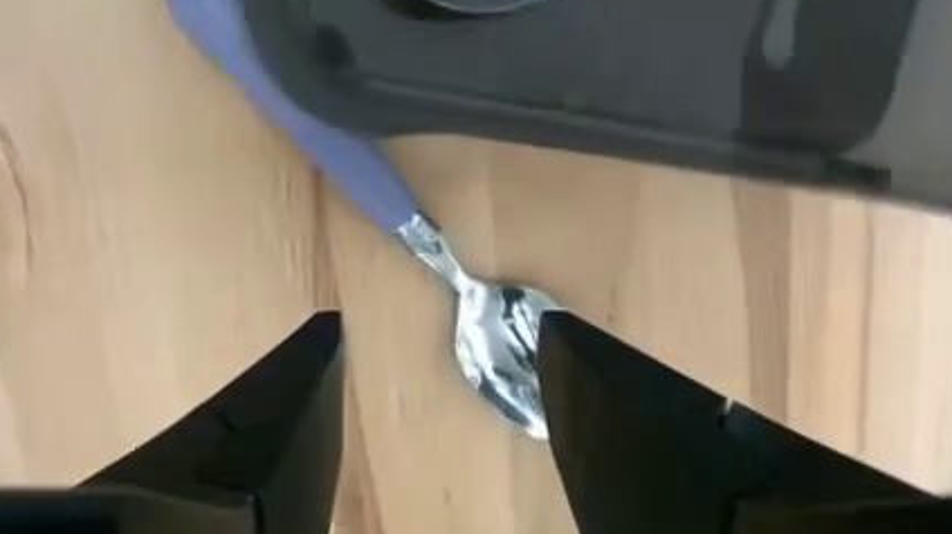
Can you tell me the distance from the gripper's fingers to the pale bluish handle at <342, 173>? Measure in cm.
9.1
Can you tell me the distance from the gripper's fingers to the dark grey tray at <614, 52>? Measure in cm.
12.2
